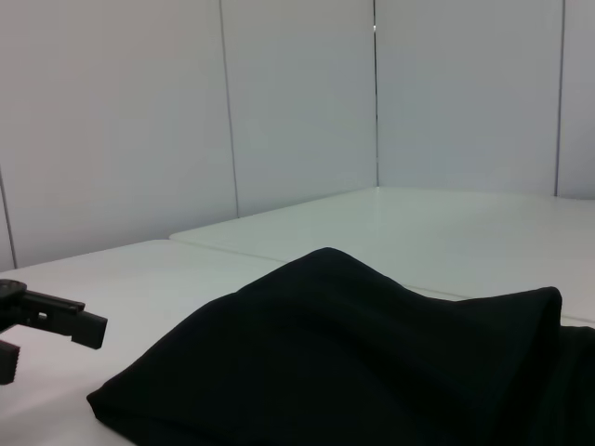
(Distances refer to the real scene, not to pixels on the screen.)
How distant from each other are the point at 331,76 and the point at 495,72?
0.328m

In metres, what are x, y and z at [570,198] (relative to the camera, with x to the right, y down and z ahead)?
(0.490, -0.049, 1.042)

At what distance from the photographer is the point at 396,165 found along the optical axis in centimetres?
129.1

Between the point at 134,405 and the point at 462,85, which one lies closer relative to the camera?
the point at 134,405

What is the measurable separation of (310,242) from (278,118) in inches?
14.98

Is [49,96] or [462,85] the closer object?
[49,96]

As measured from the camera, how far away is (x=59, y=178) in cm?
86.5

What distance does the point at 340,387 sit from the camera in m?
0.361

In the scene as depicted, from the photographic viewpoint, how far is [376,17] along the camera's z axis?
124.9cm

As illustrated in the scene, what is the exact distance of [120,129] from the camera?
91.6 cm

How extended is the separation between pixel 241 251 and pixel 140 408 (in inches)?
17.29

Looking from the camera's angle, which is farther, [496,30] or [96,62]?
[496,30]

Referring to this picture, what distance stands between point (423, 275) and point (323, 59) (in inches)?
26.92

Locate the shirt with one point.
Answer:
(372,363)

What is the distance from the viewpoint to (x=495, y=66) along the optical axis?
1086mm

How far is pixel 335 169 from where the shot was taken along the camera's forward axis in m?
1.240

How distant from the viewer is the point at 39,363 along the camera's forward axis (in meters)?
0.452

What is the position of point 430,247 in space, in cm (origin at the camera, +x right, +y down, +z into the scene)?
(17.1, 3.0, 75.5)
